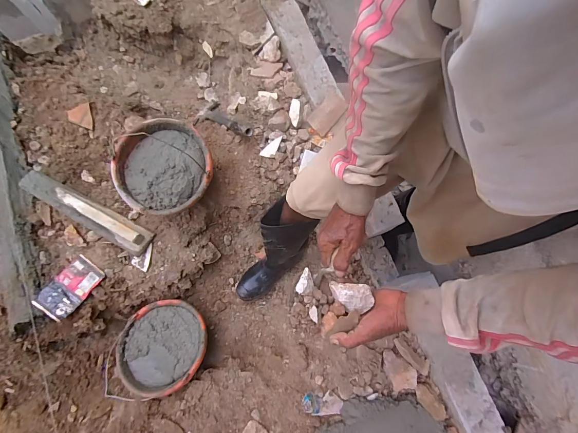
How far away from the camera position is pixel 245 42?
103.1cm

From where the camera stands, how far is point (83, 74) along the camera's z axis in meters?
1.194

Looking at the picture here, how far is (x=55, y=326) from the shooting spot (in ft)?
2.762

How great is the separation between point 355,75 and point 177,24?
99.3 cm

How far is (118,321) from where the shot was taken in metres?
0.958

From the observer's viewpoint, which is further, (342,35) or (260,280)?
(342,35)

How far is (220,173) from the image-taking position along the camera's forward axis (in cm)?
93.3

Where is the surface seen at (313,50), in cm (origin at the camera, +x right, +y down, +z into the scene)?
(8.4, -56.5, 102.3)

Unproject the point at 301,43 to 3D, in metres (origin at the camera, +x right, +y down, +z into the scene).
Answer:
(0.042, -0.594, 1.030)

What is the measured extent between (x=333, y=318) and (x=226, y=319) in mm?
607

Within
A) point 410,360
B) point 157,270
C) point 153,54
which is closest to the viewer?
point 410,360

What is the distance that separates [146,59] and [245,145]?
61.0cm

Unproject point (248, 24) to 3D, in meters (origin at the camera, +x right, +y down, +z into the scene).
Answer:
(-0.143, -0.681, 1.064)

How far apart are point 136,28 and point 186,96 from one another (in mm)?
265

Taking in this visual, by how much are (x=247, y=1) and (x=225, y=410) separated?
1.338 m

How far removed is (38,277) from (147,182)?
0.431 m

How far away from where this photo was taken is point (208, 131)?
104.6cm

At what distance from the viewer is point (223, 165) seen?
3.075 feet

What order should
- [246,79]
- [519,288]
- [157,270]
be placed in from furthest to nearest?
[246,79] > [157,270] > [519,288]

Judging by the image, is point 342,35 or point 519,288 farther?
point 342,35

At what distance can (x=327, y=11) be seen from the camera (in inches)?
48.33

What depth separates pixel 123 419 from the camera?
2.852ft

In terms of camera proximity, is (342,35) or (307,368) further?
(342,35)
